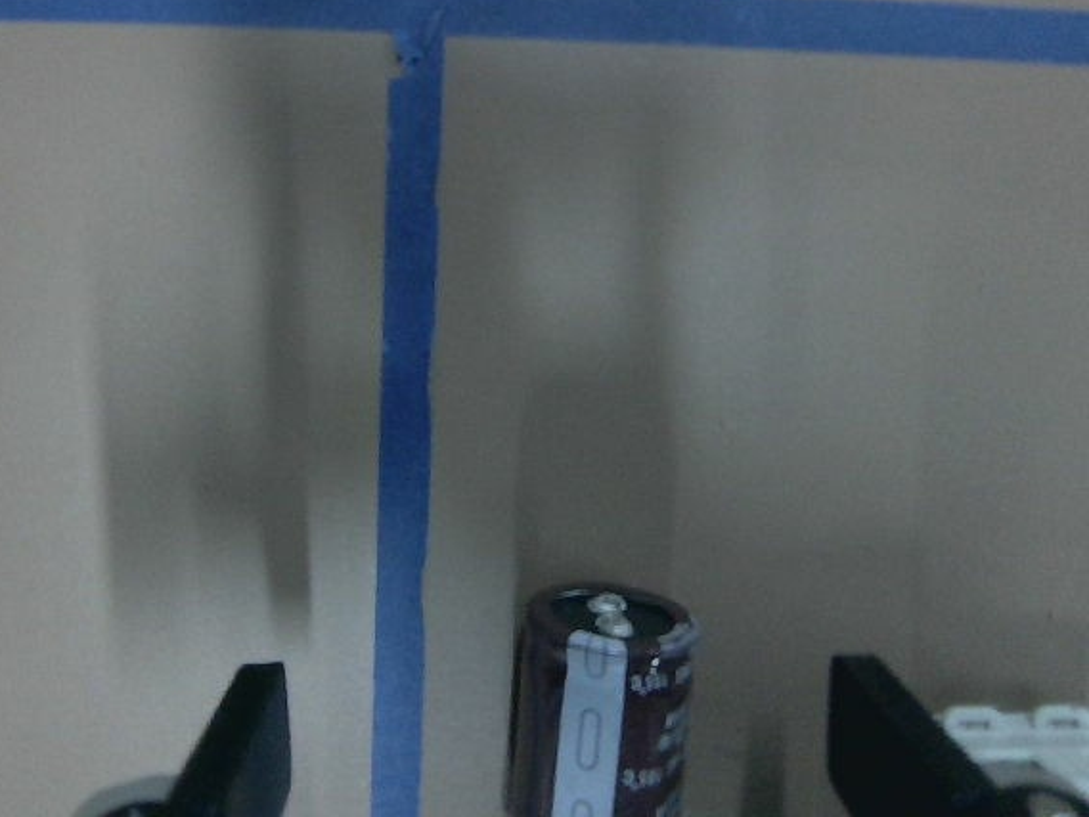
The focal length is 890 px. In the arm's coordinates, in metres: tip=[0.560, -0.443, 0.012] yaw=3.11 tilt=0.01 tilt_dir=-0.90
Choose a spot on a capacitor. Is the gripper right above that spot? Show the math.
Capacitor: at (607, 710)
Spot straight below the gripper: (550, 678)
Offset right in the image ≈ 0.008 m
Offset up in the image ≈ 0.003 m
Image right, in the arm's axes = (cos(yaw), sin(yaw)) = (cos(3.11), sin(3.11)) = (-1.000, 0.032)
Image up, in the arm's axes = (-sin(yaw), cos(yaw)) = (-0.032, -1.000)
Move = offset right × image right + offset up × image up = 0.008 × (-1.000, 0.032) + 0.003 × (-0.032, -1.000) = (-0.008, -0.003) m
New position = tip + move = (0.560, -0.443) + (-0.008, -0.003) = (0.552, -0.446) m
Distance to move = √((-0.008)² + (-0.003)²) = 0.009 m
Lined up (within 0.02 m)? 0.009 < 0.02, so yes
